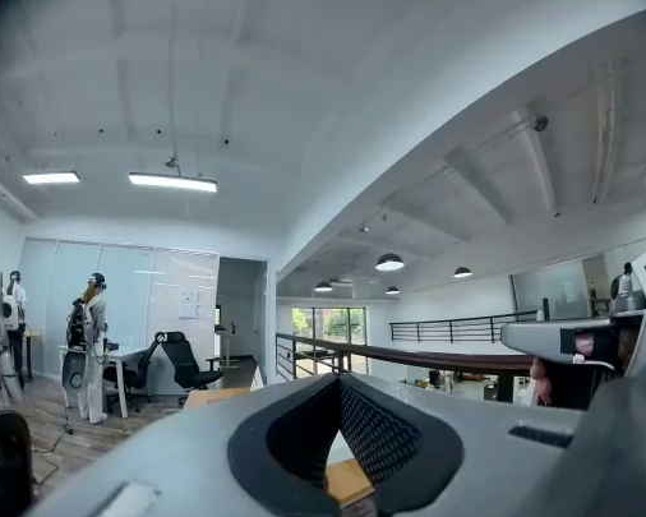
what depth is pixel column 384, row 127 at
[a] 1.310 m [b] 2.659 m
a
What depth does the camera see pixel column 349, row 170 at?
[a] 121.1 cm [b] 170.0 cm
b
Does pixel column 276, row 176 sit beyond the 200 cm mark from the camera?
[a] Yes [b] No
a
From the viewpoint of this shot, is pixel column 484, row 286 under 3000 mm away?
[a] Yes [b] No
b
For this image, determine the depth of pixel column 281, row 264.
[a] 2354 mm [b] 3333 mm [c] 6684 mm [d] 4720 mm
b
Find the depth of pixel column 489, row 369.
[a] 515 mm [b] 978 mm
a
